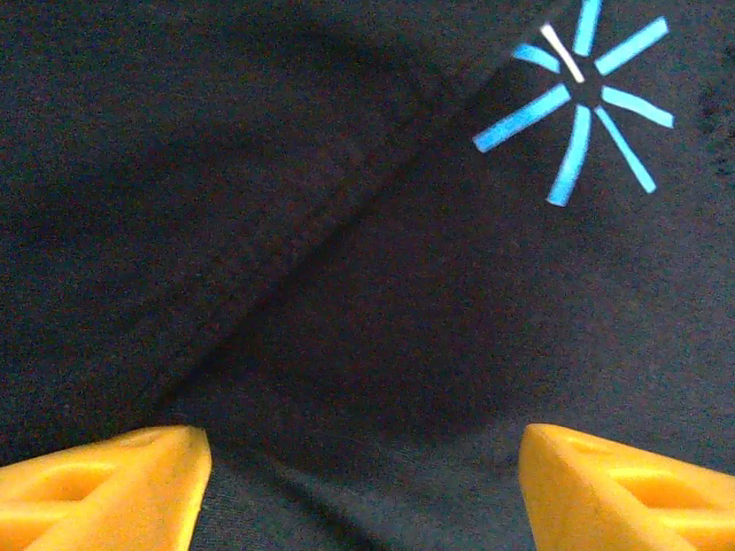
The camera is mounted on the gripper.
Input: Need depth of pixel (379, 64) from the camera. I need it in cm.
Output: Approx. 9.3 cm
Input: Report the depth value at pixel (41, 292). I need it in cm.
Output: Approx. 8.3 cm
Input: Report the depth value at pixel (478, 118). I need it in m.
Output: Approx. 0.101 m
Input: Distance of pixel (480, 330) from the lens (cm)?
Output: Approx. 10.7 cm
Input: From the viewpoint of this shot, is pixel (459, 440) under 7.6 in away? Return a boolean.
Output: True
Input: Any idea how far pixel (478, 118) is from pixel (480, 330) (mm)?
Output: Approx. 48 mm
